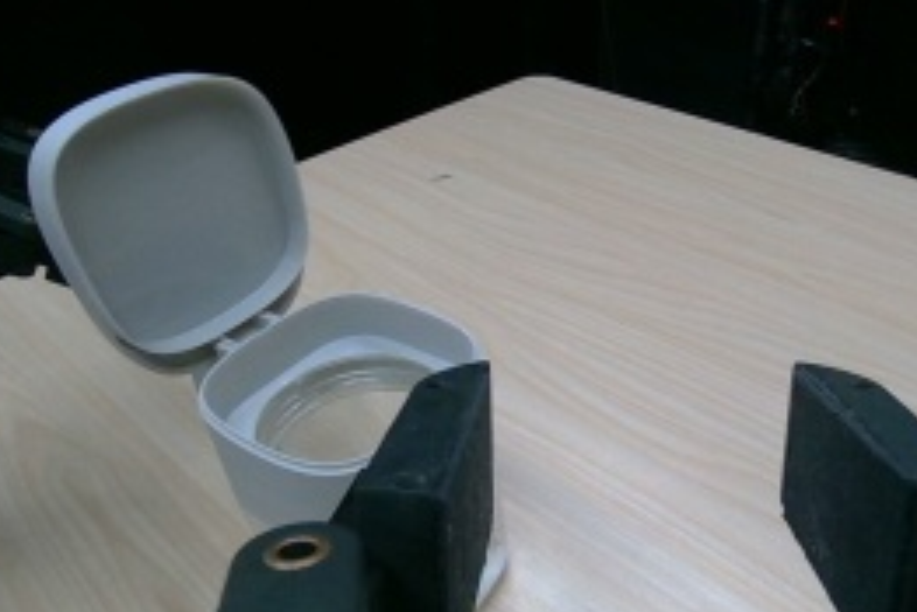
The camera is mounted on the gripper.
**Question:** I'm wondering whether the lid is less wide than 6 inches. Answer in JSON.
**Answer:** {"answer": true}

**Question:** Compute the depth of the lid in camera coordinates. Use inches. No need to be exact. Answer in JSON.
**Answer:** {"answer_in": 8}

